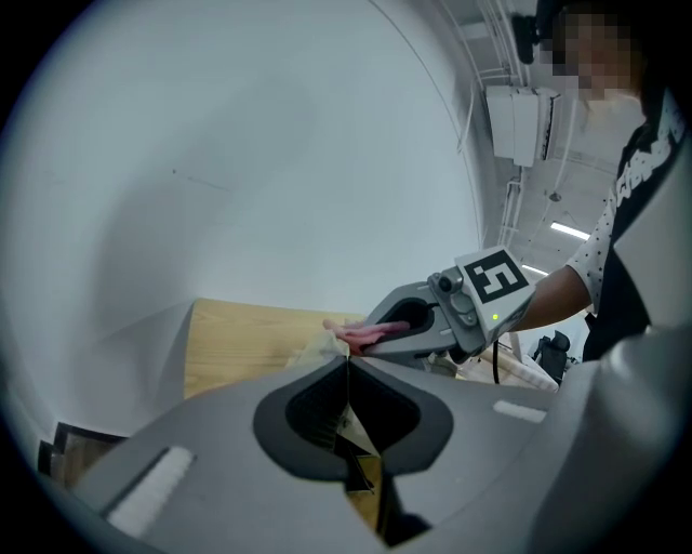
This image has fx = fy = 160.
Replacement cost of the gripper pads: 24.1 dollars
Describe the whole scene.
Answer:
A grey gripper with black-lined jaws fills the bottom of a fisheye view, facing a plain pale wall and a light wooden surface. A second grey gripper with a black-and-white square marker reaches in from the right, near some pink and whitish soft material. A person in dark clothing with spotted sleeves stands at the right, with pipes and lights on the ceiling behind.
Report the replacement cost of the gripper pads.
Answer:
The replacement cost of the gripper pads is 24.1 dollars.
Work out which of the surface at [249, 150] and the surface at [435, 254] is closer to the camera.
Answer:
The surface at [249, 150].
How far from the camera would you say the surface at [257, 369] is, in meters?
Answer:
0.220 m.
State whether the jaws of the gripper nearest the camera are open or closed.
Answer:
Closed at the tips.
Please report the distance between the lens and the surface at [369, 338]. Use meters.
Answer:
0.172 m.
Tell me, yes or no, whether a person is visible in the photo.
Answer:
Yes, a person is visible on the right side.
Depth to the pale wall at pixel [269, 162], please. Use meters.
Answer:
0.312 m.
